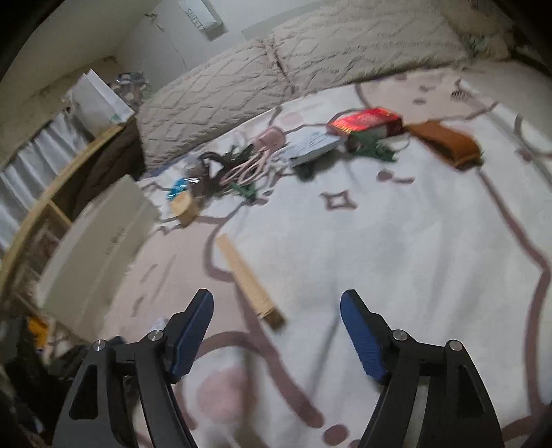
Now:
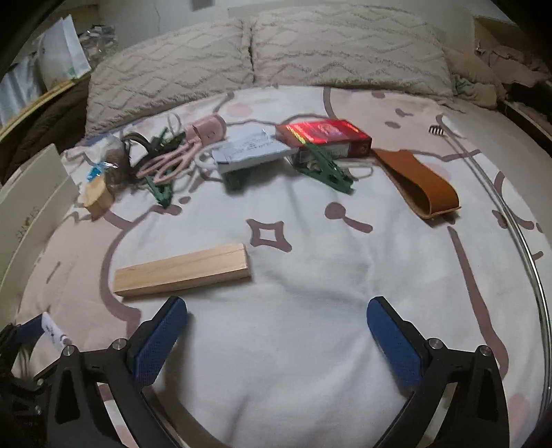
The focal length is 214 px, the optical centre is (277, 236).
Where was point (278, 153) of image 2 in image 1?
[334, 142]
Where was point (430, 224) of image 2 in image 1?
[461, 170]
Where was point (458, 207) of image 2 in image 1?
[480, 153]
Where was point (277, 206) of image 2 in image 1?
[341, 181]
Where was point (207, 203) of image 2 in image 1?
[287, 190]
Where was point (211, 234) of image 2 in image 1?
[296, 209]
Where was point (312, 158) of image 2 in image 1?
[359, 142]
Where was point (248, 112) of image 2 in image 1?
[300, 118]
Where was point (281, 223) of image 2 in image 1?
[347, 191]
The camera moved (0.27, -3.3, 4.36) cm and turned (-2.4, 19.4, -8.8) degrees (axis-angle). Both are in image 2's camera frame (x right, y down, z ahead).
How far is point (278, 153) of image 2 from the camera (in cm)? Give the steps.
Match in image 1: (334, 142)
Lens distortion: too large to triangulate
Depth ≈ 16.5 cm
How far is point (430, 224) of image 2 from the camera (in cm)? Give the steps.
Match in image 1: (461, 170)
Lens distortion: too large to triangulate
Depth ≈ 12.9 cm
